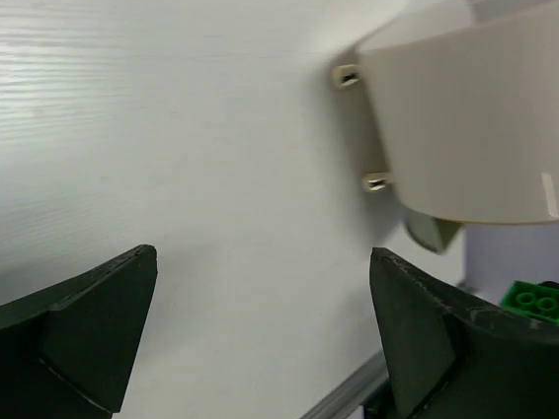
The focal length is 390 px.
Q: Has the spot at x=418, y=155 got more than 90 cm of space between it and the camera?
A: No
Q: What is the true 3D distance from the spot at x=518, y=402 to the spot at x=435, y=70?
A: Around 29.4 cm
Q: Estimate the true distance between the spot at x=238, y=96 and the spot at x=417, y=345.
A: Around 27.3 cm
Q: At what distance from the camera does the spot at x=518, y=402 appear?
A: Around 6.0 cm
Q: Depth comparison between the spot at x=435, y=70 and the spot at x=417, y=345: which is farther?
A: The spot at x=435, y=70
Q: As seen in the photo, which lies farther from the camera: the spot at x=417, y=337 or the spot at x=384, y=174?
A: The spot at x=384, y=174
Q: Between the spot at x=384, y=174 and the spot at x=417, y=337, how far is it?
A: Around 36.5 cm
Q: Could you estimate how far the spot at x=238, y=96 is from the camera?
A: Around 32.9 cm
